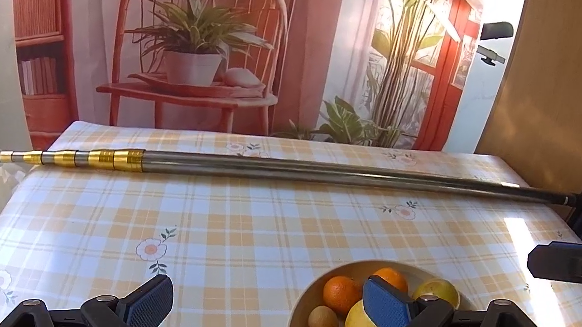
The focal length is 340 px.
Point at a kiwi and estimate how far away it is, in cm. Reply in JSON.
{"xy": [321, 319], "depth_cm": 25.3}
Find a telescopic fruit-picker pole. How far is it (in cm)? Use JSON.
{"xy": [272, 164], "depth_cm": 43.8}
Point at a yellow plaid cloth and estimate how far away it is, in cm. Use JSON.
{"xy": [205, 247], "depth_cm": 33.9}
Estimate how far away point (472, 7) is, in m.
0.64
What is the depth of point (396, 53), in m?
0.74
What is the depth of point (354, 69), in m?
0.77
